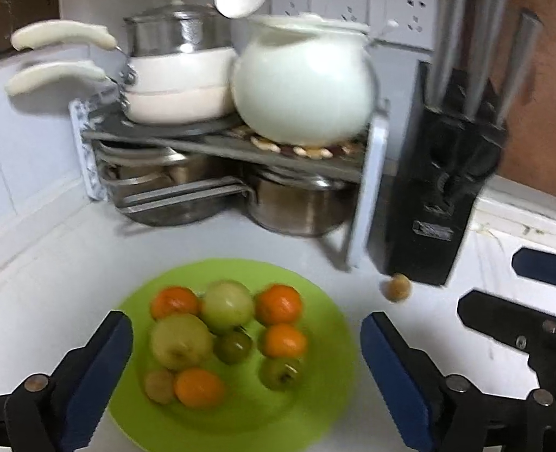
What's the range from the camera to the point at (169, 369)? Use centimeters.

22.9 centimeters.

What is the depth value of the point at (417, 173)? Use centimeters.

30.8 centimeters.

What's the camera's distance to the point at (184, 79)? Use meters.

0.347 meters.

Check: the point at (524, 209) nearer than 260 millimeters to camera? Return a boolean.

False

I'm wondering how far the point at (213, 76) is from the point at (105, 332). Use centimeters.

33.9 centimeters.

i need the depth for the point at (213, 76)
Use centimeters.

35.8 centimeters.

